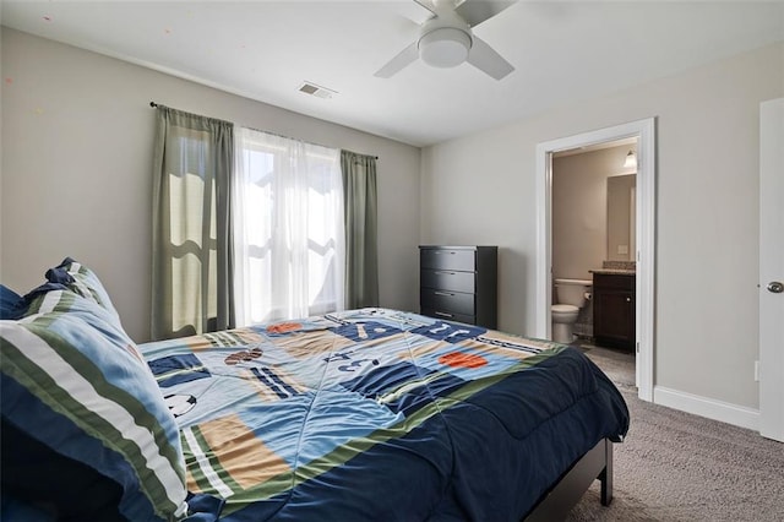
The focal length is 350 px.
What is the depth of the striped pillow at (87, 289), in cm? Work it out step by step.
Edges: (46, 273), (119, 318)
Actual size ≈ 32.7 cm
Apparent size = √((119 − 46)² + (318 − 273)²) = 86 px
Distance = focal length × actual size / apparent size = 350 × 32.7 / 86 = 133.1 cm
